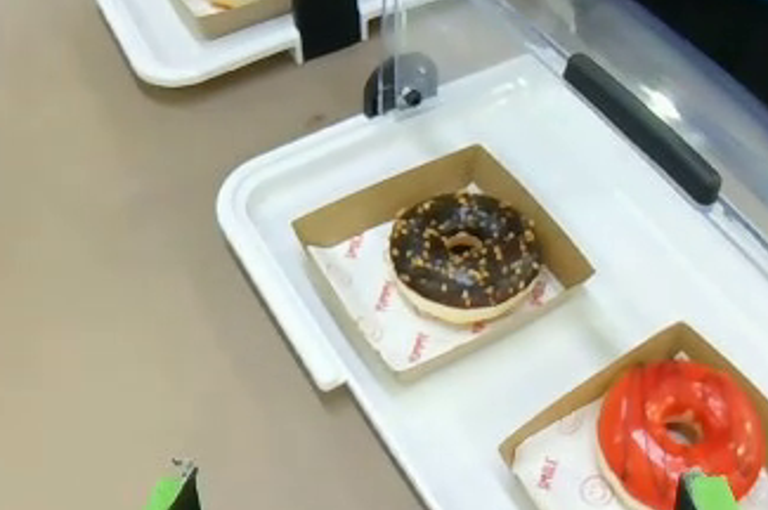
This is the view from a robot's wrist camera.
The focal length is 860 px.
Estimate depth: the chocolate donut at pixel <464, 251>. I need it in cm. 51.2 centimeters
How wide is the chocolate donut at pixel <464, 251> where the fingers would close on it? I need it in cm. 9.1 centimeters
